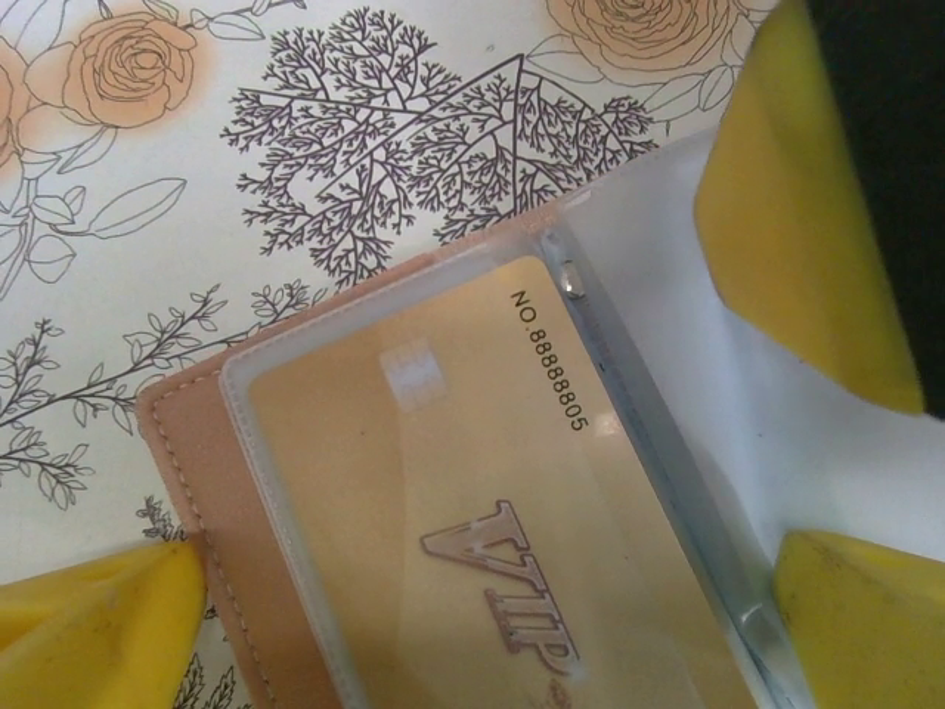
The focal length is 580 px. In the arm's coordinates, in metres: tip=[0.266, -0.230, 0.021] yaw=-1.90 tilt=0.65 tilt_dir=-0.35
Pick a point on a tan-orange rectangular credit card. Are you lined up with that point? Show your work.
Tan-orange rectangular credit card: at (488, 557)
Spot straight below the gripper: (488, 565)
Offset right in the picture ≈ 0.000 m
Offset up in the picture ≈ 0.002 m
Picture right, in the arm's axes = (cos(yaw), sin(yaw)) = (cos(-1.90), sin(-1.90)) = (-0.323, -0.946)
Picture up, in the arm's axes = (-sin(yaw), cos(yaw)) = (0.946, -0.323)
Move = offset right × picture right + offset up × picture up = 0.000 × (-0.323, -0.946) + 0.002 × (0.946, -0.323) = (0.002, -0.001) m
New position = tip + move = (0.266, -0.230) + (0.002, -0.001) = (0.268, -0.231) m
Distance to move = √(0.002² + (-0.001)²) = 0.002 m
Lined up (within 0.02 m)? 0.002 < 0.02, so yes
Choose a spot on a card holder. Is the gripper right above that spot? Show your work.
Card holder: at (276, 508)
Spot straight below the gripper: (488, 565)
Offset right in the picture ≈ -0.034 m
Offset up in the picture ≈ 0.010 m
Picture right, in the arm's axes = (cos(yaw), sin(yaw)) = (cos(-1.90), sin(-1.90)) = (-0.323, -0.946)
Picture up, in the arm's axes = (-sin(yaw), cos(yaw)) = (0.946, -0.323)
Move = offset right × picture right + offset up × picture up = -0.034 × (-0.323, -0.946) + 0.010 × (0.946, -0.323) = (0.020, 0.029) m
New position = tip + move = (0.266, -0.230) + (0.020, 0.029) = (0.286, -0.201) m
Distance to move = √(0.020² + 0.029²) = 0.035 m
Lined up (within 0.02 m)? 0.035 ≥ 0.02, so no
